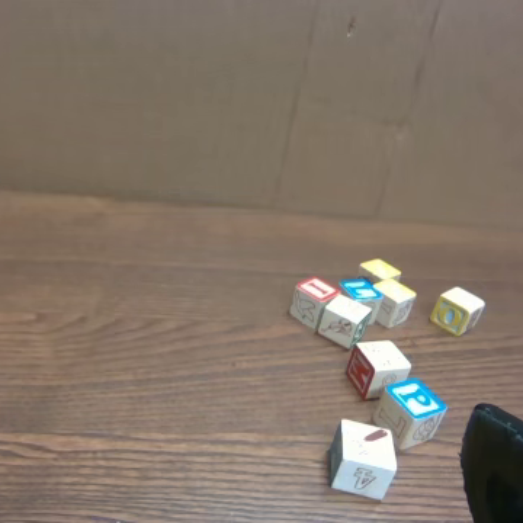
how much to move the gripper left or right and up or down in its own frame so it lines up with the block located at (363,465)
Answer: It's 0.087 m right and 0.146 m down.
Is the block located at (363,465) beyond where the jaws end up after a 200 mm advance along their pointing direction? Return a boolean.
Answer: false
